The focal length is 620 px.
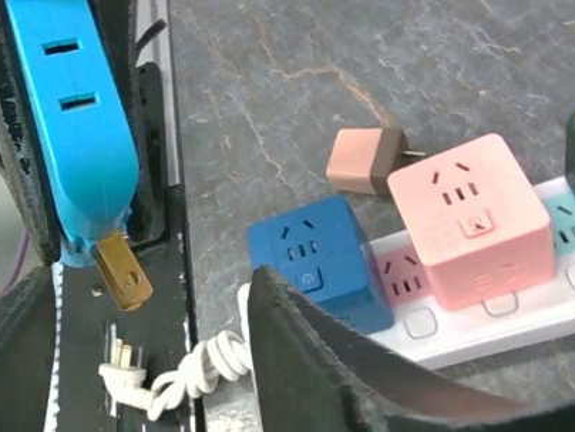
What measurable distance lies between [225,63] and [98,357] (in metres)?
0.281

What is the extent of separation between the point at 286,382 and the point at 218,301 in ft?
1.134

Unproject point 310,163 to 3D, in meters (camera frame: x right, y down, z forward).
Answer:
(0.015, -0.040, 0.476)

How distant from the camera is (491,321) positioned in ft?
1.155

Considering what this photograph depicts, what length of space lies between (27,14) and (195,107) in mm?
431

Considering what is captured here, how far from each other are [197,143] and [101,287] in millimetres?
147

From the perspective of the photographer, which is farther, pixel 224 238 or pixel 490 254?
pixel 224 238

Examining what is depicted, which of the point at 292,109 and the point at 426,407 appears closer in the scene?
the point at 426,407

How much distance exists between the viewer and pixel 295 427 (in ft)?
0.328

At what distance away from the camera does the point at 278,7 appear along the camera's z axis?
56.8cm

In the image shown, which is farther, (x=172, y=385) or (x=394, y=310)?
(x=172, y=385)

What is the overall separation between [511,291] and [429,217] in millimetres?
66

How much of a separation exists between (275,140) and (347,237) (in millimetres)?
181

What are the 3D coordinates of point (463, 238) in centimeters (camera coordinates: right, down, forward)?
(8.0, 1.1, 31.3)

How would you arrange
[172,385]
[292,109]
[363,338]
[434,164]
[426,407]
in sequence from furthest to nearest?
1. [292,109]
2. [172,385]
3. [434,164]
4. [363,338]
5. [426,407]

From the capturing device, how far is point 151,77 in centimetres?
58.0

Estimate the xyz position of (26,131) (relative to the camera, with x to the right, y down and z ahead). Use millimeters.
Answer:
(-57, -19, 127)

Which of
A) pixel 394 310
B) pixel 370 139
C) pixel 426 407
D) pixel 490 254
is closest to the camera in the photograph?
pixel 426 407

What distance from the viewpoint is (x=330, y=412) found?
0.263 ft

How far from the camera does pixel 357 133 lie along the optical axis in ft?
1.450

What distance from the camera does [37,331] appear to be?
111mm

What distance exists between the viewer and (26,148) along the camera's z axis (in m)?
0.128

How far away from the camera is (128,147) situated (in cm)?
11.9
